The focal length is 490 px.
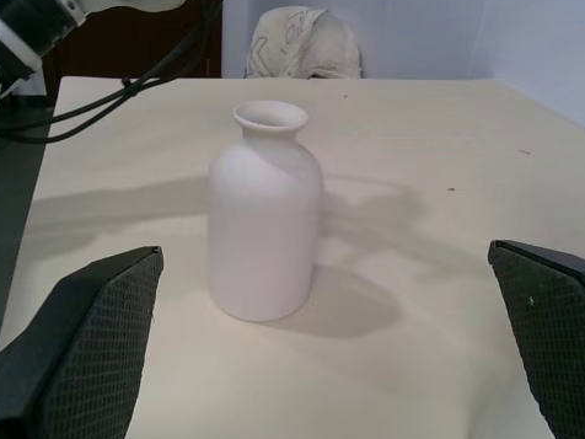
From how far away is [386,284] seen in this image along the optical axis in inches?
15.06

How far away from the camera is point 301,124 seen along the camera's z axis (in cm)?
27.6

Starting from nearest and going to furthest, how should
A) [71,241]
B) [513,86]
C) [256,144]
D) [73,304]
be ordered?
1. [73,304]
2. [256,144]
3. [71,241]
4. [513,86]

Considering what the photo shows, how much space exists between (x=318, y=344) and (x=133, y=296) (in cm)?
25.9

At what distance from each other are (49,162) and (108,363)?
0.470 metres

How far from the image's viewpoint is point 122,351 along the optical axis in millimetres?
78

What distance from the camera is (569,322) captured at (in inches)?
2.97

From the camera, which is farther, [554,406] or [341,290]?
[341,290]

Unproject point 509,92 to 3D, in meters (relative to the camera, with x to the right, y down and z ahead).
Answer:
(0.390, -0.228, 0.866)

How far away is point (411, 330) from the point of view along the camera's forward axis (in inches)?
13.66

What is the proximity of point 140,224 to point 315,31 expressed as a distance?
112.7 centimetres

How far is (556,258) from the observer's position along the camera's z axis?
83 mm

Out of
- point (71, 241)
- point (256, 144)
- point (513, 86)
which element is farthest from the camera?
point (513, 86)

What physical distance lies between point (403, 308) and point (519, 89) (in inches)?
26.75

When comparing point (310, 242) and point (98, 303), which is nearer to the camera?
point (98, 303)

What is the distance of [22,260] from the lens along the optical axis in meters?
0.361

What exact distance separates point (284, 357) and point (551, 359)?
25.2cm

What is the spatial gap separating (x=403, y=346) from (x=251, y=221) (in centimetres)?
13.9

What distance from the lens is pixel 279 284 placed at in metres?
0.313

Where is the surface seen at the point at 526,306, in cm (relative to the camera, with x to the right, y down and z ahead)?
(4.3, 1.6, 9.0)

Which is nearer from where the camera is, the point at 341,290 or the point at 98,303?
the point at 98,303

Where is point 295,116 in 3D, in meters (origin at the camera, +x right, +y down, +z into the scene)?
(0.002, -0.062, 0.289)

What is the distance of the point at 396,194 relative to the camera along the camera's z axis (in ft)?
1.653
